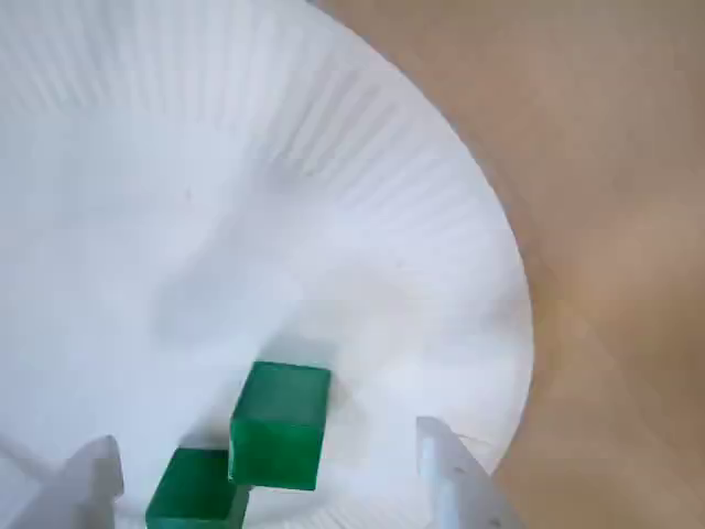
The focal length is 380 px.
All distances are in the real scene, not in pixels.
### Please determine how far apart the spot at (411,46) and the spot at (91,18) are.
0.066 meters

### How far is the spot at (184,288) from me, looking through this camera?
0.104 meters

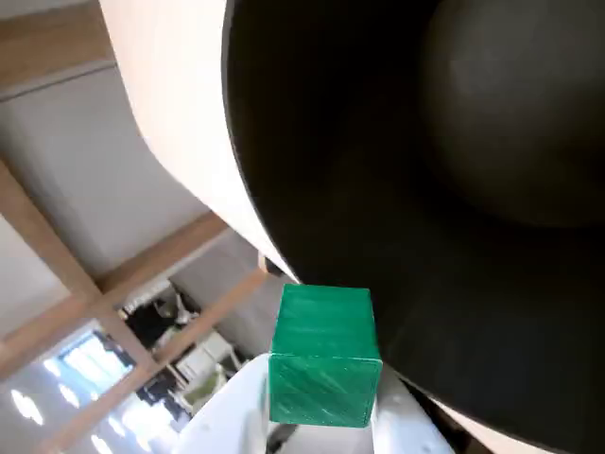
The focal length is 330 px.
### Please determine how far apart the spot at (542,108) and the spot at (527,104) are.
0.005 meters

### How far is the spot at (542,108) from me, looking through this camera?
0.116 meters

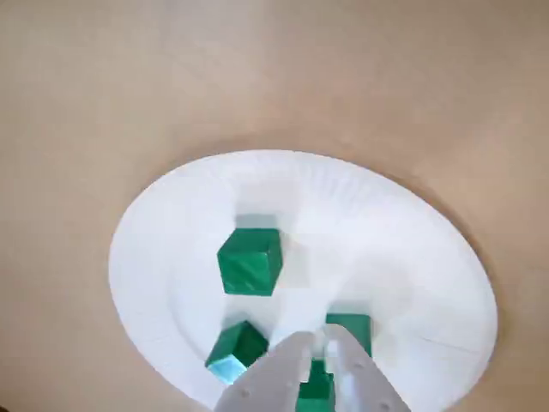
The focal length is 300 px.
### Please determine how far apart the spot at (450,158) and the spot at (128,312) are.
0.181 meters

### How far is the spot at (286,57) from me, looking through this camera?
0.104 meters

